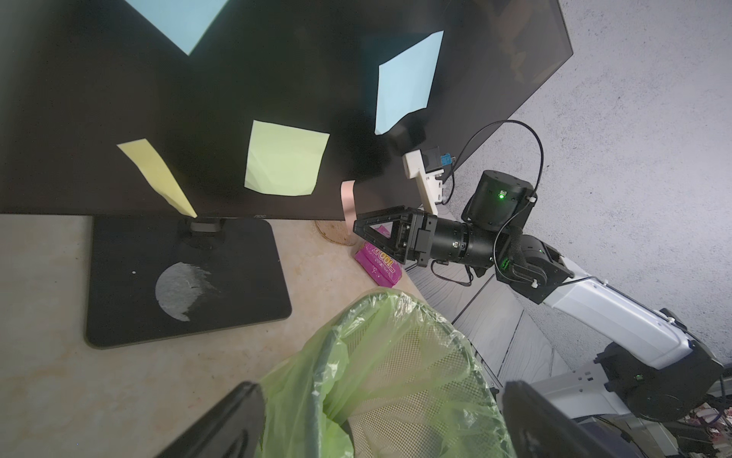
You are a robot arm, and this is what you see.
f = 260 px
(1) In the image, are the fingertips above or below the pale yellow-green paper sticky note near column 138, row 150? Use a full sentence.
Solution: The fingertips appear below the pale yellow-green paper sticky note near column 138, row 150 in the image.
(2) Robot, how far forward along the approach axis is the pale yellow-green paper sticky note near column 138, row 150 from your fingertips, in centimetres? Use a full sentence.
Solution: Looking down the gripper's axis, the fingertips are behind the pale yellow-green paper sticky note near column 138, row 150 by 15cm.
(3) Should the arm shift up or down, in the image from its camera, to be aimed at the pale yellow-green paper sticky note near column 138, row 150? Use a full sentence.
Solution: Per the wrist feed, pointing the jaws at the pale yellow-green paper sticky note near column 138, row 150 needs a move up.
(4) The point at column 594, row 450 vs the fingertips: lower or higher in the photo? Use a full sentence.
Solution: The point at column 594, row 450 is lower in the photo.
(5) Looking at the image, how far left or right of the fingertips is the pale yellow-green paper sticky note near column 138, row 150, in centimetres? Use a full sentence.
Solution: I need to move sideways to line up with the pale yellow-green paper sticky note near column 138, row 150, and the move is 18cm to the left.
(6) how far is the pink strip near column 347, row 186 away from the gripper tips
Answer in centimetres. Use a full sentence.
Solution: The pink strip near column 347, row 186 is located 29cm from the end effector's fingertips.
